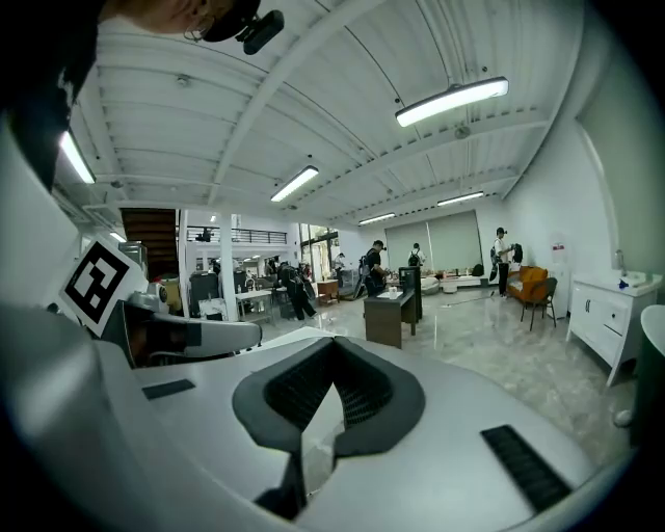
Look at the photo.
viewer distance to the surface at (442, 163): 239 centimeters
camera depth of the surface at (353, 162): 241 centimeters
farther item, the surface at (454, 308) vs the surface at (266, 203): The surface at (266, 203)
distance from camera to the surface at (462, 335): 180 centimeters
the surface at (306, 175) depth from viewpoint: 215 centimeters
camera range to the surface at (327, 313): 397 centimeters
